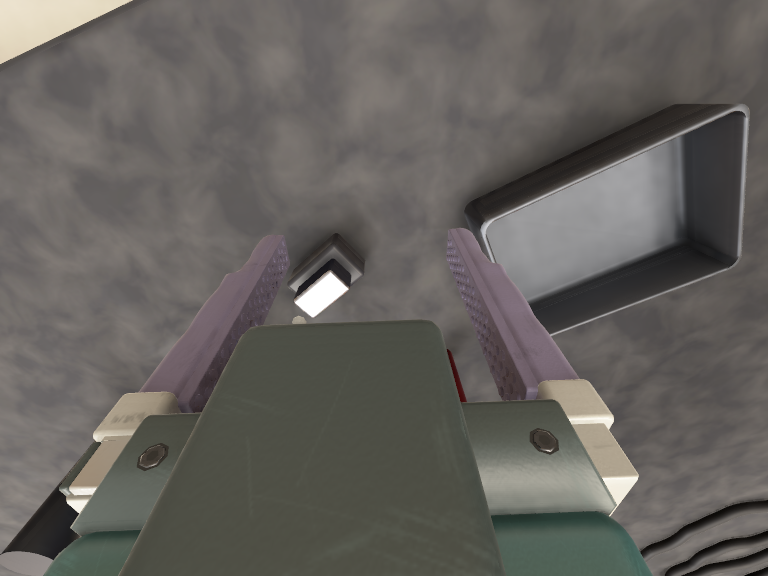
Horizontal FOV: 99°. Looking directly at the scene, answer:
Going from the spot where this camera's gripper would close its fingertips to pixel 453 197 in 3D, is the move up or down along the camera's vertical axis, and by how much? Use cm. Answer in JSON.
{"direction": "up", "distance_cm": 5.7}

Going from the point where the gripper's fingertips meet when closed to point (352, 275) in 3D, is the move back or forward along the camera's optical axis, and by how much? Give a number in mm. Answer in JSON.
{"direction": "forward", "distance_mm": 114}

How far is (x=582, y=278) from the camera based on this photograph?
0.321 m

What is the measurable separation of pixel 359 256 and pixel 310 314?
70 millimetres

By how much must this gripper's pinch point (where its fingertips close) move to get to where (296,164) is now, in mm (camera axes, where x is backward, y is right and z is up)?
(-99, -63, 79)

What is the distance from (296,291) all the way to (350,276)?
0.052 meters

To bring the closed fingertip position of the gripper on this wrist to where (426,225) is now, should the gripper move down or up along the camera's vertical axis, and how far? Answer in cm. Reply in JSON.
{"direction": "up", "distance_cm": 3.5}

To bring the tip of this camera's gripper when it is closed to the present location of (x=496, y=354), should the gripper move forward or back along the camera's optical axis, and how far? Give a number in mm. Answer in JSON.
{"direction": "back", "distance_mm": 69}

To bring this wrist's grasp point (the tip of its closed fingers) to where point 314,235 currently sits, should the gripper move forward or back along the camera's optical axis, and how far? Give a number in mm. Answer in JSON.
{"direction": "forward", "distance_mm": 129}

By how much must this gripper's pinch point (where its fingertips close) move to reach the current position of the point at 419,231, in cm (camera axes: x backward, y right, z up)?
(-13.0, 4.1, 3.0)

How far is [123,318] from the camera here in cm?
33.3

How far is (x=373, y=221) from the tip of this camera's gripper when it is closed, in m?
0.130

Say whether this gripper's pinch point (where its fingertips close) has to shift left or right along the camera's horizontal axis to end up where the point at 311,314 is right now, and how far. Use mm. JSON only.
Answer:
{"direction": "left", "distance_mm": 51}

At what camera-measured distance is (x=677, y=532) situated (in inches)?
23.06

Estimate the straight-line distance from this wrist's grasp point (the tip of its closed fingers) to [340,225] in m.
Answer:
0.134

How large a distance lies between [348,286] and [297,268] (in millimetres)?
66

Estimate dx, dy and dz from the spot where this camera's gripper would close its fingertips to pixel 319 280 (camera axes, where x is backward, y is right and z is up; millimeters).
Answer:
(-87, -42, -15)

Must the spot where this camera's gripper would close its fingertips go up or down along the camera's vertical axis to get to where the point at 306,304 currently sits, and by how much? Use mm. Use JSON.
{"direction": "down", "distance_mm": 34}

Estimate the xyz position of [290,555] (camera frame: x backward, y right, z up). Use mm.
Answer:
(-26, -7, -21)

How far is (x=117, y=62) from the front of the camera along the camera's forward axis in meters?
0.230
